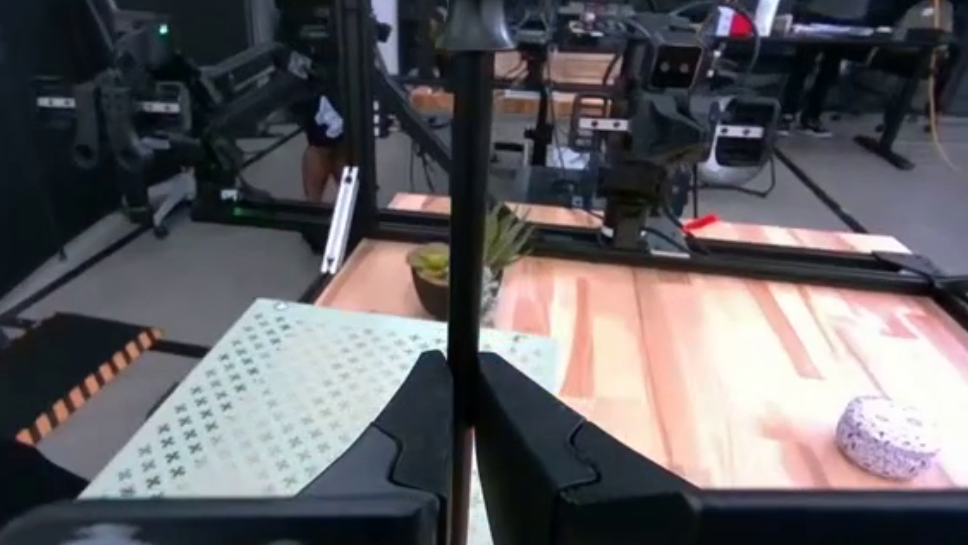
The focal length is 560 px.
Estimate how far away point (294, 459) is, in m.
0.280
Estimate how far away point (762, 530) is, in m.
0.035
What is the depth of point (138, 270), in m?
2.661
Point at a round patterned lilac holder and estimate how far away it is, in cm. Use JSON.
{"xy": [889, 444], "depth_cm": 42.0}
